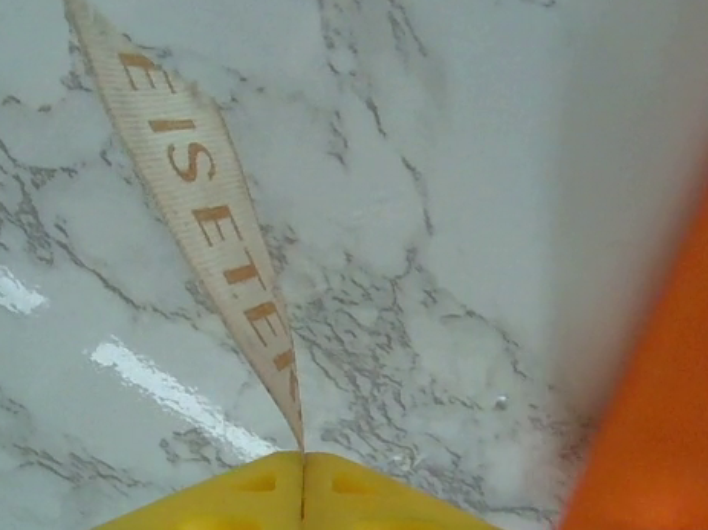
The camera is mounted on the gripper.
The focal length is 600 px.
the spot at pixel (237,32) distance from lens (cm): 12.8
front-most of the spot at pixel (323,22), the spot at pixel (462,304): spot at pixel (323,22)
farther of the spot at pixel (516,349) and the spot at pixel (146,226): spot at pixel (516,349)
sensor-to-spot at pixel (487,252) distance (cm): 15.2
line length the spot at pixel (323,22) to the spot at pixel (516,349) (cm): 9.4
